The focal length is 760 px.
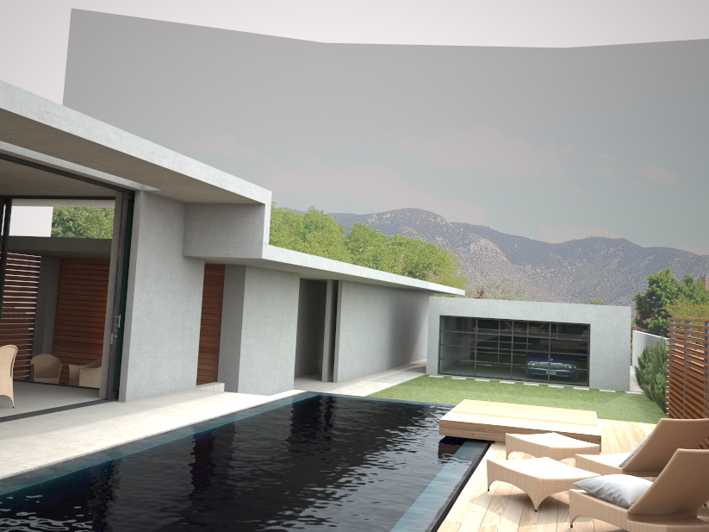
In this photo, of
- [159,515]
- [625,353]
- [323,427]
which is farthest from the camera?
[625,353]

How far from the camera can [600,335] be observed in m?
26.2

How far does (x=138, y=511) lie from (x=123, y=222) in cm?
653

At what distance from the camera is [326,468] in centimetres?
794

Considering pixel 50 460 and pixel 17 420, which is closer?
pixel 50 460

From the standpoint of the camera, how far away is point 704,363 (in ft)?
30.1

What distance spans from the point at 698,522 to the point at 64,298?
48.3ft

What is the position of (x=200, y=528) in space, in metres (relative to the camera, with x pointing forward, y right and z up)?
(5.63, -1.13, -1.92)

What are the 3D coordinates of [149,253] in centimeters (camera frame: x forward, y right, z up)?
(1206, -328, 19)

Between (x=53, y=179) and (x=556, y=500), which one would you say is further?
(x=53, y=179)

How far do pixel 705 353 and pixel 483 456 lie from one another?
2.93 meters

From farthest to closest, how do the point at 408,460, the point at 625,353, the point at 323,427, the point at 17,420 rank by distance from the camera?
1. the point at 625,353
2. the point at 323,427
3. the point at 17,420
4. the point at 408,460

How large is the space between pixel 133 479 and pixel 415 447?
3.72 metres

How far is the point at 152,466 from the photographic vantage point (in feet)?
24.7

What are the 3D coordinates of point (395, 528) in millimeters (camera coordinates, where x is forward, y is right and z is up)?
(5986, 314, -2016)

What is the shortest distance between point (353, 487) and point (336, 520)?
1.09 meters

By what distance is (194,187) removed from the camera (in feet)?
36.7

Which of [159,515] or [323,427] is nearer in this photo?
[159,515]

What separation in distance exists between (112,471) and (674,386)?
847 centimetres

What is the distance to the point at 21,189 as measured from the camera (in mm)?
12397

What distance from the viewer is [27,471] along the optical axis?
7035 millimetres

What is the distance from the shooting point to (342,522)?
6066 millimetres

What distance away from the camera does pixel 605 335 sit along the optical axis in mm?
26112
